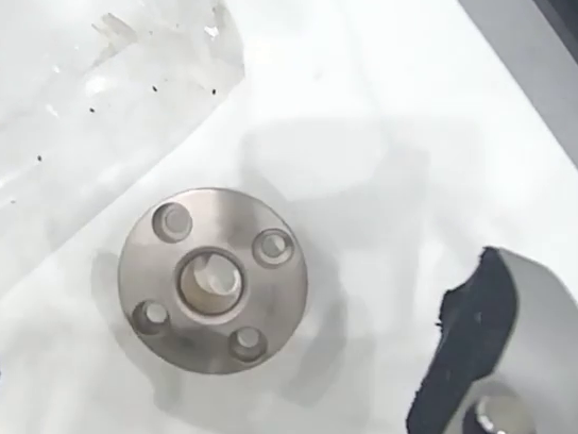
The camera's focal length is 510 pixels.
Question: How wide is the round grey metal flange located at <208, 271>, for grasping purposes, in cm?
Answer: Approx. 5.5 cm

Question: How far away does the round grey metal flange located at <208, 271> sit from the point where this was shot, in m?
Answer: Approx. 0.149 m

